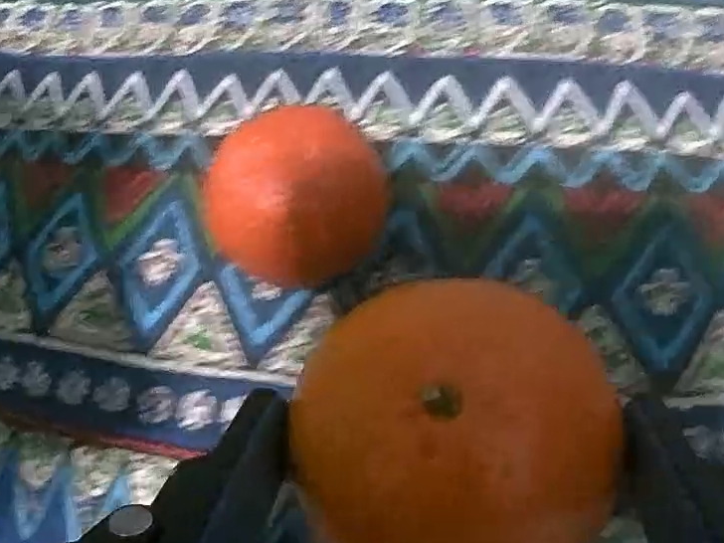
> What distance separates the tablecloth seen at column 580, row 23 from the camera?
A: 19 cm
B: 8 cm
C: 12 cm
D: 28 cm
A: 19 cm
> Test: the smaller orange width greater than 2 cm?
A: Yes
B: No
A: Yes
